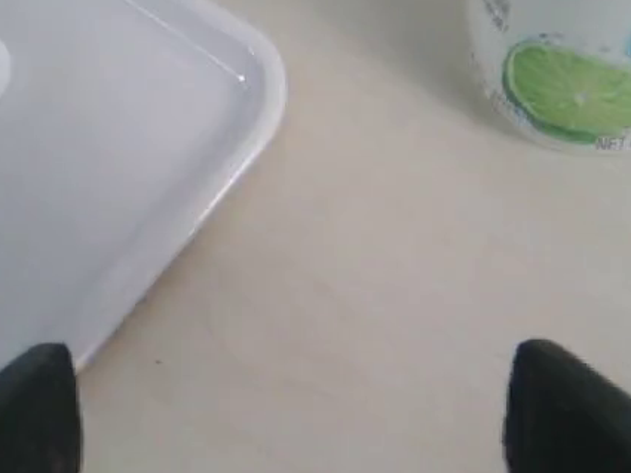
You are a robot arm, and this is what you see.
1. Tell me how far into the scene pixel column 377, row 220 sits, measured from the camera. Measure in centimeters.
About 20.8 cm from the camera.
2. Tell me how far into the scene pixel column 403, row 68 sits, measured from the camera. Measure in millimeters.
The depth is 221 mm.
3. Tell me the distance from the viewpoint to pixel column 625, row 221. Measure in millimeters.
191 mm.
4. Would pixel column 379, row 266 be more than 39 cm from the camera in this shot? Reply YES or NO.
NO
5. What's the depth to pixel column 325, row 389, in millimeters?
The depth is 196 mm.
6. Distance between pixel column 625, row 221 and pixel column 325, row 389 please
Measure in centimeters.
approx 8.8 cm
